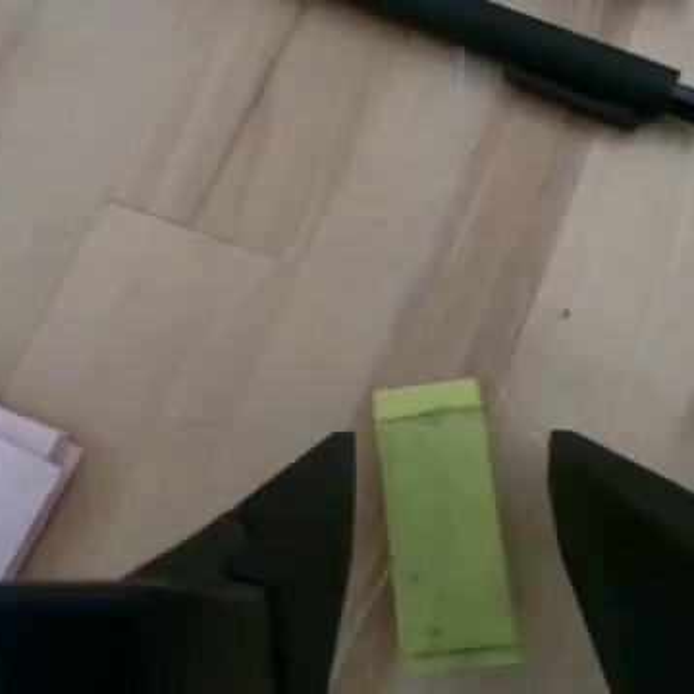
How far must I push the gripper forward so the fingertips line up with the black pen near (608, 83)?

40mm from the fingertips.

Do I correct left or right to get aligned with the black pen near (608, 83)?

It's right for the black pen near (608, 83).

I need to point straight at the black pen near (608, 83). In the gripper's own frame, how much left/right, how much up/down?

Shift 33mm to the right and 62mm up.

